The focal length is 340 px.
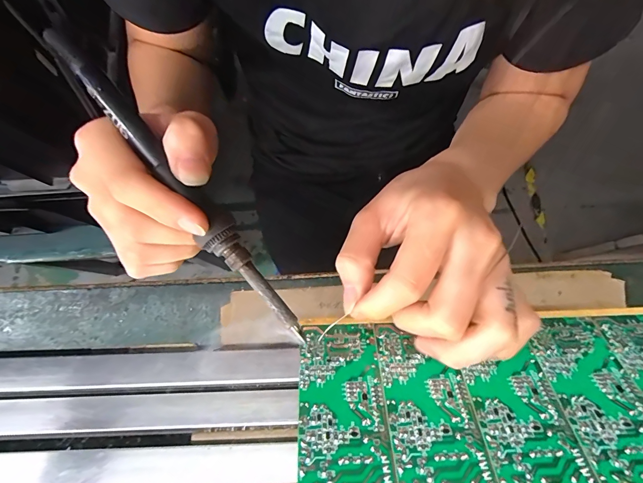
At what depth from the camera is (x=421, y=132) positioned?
433 mm

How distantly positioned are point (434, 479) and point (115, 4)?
1.558 ft

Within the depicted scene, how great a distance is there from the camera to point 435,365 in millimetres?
185

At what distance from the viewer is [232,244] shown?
0.176 metres

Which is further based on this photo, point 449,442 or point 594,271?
point 594,271

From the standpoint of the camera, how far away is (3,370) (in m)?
0.256

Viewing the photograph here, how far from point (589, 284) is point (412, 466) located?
0.284 metres

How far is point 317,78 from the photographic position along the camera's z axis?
41.2cm

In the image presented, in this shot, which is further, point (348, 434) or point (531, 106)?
point (531, 106)

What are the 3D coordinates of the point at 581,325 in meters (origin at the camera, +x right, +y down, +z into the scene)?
(0.155, 0.050, 0.202)

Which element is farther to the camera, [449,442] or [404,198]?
[404,198]

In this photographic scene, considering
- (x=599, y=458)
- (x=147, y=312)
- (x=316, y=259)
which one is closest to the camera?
(x=599, y=458)

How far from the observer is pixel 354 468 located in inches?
5.98

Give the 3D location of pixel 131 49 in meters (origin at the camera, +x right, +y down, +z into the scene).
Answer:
(-0.205, -0.207, 0.367)

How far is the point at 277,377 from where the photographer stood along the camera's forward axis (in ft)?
0.851

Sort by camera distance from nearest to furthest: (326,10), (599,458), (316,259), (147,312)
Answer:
(599,458)
(326,10)
(147,312)
(316,259)

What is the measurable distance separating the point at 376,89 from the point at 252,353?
0.875 feet

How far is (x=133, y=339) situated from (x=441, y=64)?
371mm

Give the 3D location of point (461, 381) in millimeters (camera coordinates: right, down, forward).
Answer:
(74, 74, 179)

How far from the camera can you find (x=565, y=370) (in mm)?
183

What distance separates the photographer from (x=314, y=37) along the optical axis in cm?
29.9

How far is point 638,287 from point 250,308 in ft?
1.226

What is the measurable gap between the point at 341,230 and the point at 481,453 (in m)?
0.390
